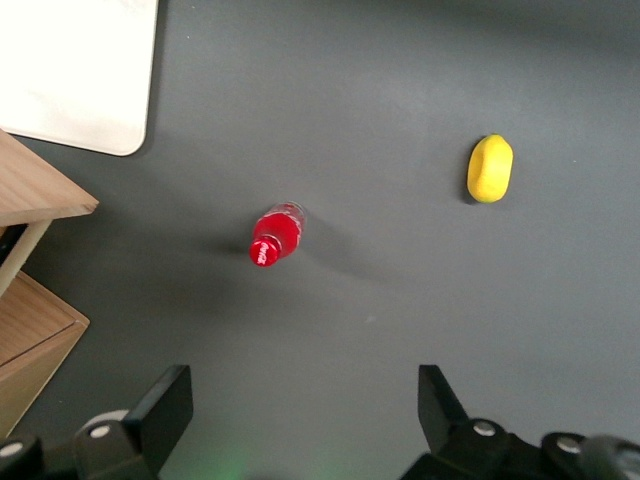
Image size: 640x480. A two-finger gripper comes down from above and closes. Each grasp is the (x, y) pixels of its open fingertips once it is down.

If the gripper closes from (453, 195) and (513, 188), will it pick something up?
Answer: Yes

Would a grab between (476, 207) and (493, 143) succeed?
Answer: No

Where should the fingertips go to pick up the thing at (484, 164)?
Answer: [[456, 183], [516, 147]]

